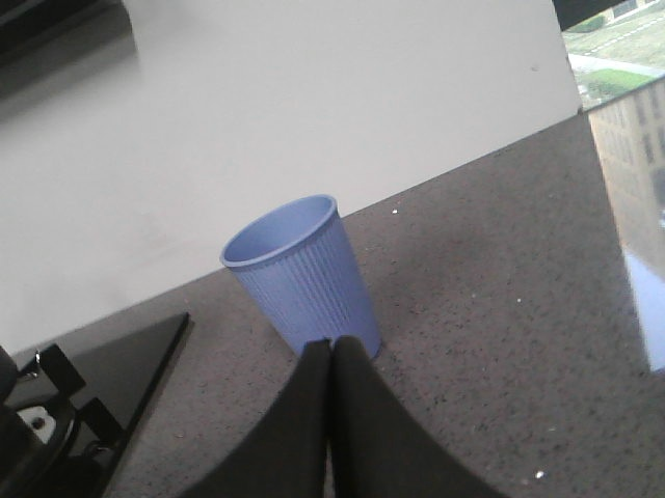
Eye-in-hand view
[INFO] the light-blue cup depth along approach from the gripper tips: 6.6 inches
[INFO] the light-blue cup offset from gripper (L/R): left: 0.9 inches
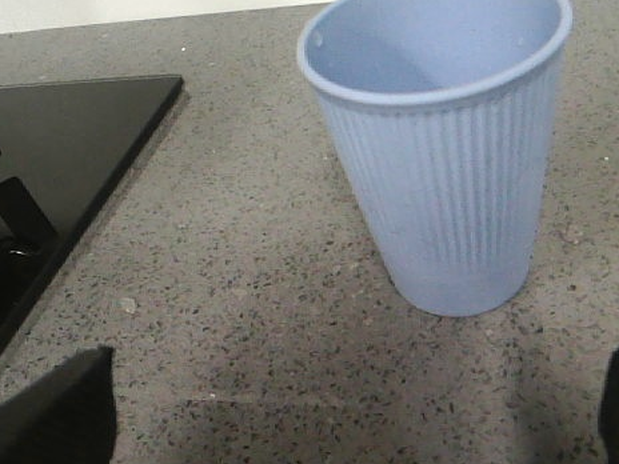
[INFO] the light-blue ribbed cup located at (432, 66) depth along approach from the gripper tips: 5.8 inches
[INFO] the light-blue ribbed cup offset from gripper (L/R): right: 1.0 inches
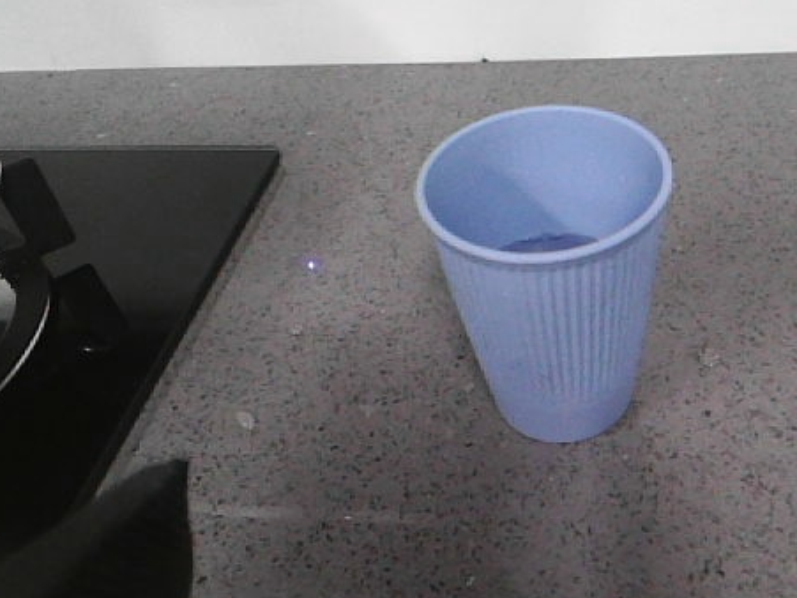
[INFO] the light blue cup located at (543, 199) depth along approach from the gripper tips: 8.6 inches
[INFO] the light blue cup offset from gripper (L/R): right: 0.4 inches
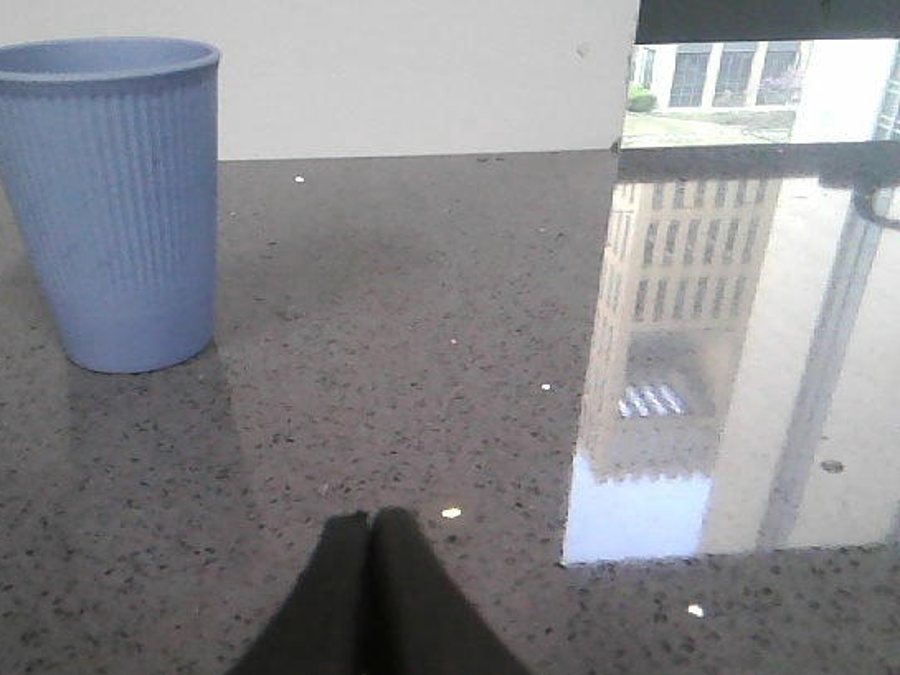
[INFO] the light-blue ribbed cup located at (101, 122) depth along approach from the gripper tips: 6.1 inches
[INFO] the light-blue ribbed cup offset from gripper (L/R): left: 3.2 inches
